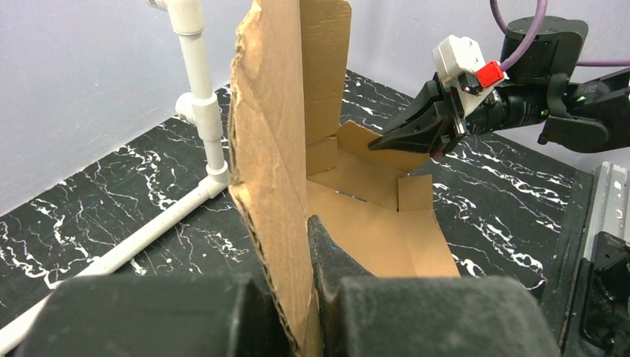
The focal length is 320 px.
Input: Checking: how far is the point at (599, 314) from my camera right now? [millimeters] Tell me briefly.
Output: The point at (599, 314) appears at a camera distance of 425 millimeters.
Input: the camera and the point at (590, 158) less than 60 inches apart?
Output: Yep.
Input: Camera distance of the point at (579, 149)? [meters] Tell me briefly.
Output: Along the camera's viewing axis, the point at (579, 149) is 0.341 meters out.
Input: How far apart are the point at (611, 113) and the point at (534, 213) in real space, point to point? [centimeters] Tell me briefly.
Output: The point at (611, 113) and the point at (534, 213) sit about 26.6 centimeters from each other.
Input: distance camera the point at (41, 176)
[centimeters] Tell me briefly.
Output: In this image, the depth of the point at (41, 176) is roughly 50.7 centimeters.
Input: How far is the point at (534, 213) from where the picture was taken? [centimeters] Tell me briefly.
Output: The distance between the lens and the point at (534, 213) is 53.7 centimeters.
